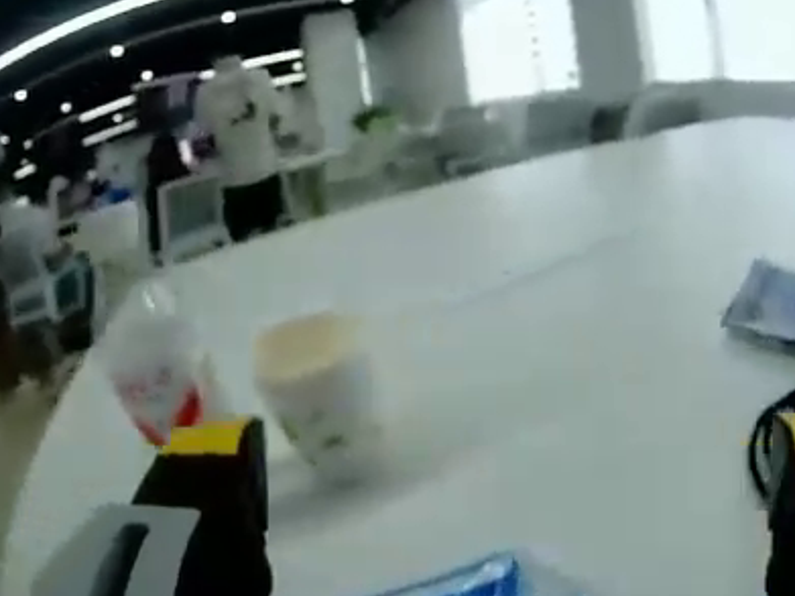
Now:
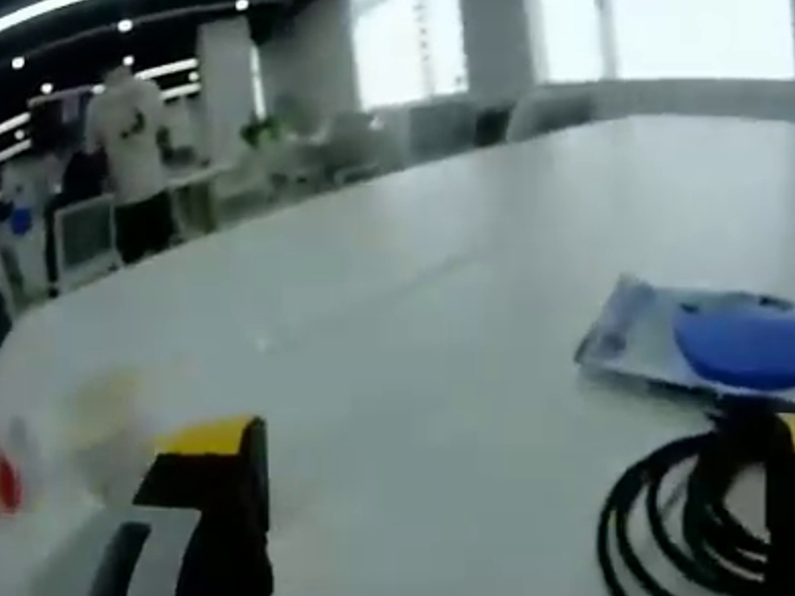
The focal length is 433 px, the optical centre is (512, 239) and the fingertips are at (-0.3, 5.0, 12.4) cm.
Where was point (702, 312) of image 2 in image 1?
out of view
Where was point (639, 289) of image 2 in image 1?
[770, 270]
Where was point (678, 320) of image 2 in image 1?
out of view
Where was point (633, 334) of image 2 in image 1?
[767, 305]
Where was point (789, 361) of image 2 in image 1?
out of view
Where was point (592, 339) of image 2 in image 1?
[734, 307]
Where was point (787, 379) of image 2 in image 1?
out of view
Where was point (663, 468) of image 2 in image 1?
out of view
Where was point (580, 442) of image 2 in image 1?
[724, 389]
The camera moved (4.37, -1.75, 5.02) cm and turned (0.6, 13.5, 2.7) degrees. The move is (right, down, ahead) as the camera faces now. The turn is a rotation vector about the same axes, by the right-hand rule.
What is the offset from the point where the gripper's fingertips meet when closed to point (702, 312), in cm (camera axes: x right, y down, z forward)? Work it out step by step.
In image 1: out of view, so can't triangulate
Depth ~ 28.8 cm
Right of the camera ~ 13.7 cm
Down from the camera ~ 5.3 cm
Offset = (right, down, depth) - fingertips = (13.7, 5.3, 28.8) - (-0.3, 5.0, 12.4) = (14.0, 0.3, 16.4) cm
Is that point where the fingertips would close? no
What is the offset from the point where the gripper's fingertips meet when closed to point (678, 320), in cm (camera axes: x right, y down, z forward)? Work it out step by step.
In image 1: out of view, so can't triangulate
Depth ~ 28.1 cm
Right of the camera ~ 11.5 cm
Down from the camera ~ 5.6 cm
Offset = (right, down, depth) - fingertips = (11.5, 5.6, 28.1) - (-0.3, 5.0, 12.4) = (11.8, 0.6, 15.7) cm
Is that point where the fingertips would close? no
